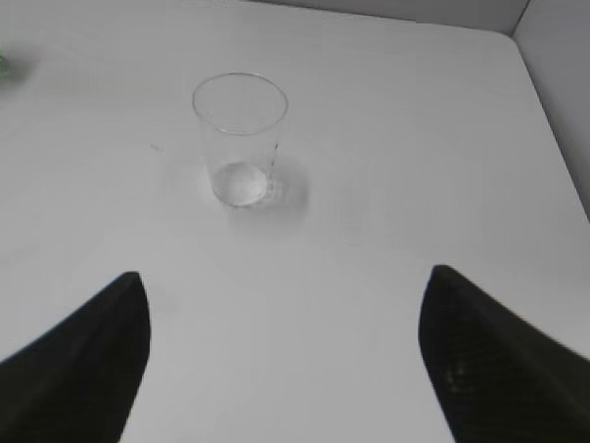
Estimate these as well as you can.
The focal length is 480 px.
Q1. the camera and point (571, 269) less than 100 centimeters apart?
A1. Yes

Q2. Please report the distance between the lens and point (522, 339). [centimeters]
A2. 8.7 centimeters

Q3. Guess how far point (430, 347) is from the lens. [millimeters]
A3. 117 millimeters

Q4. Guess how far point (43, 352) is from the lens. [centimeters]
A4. 8.1 centimeters

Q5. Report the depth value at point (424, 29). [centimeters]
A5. 60.6 centimeters

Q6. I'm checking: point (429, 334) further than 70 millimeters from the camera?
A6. Yes

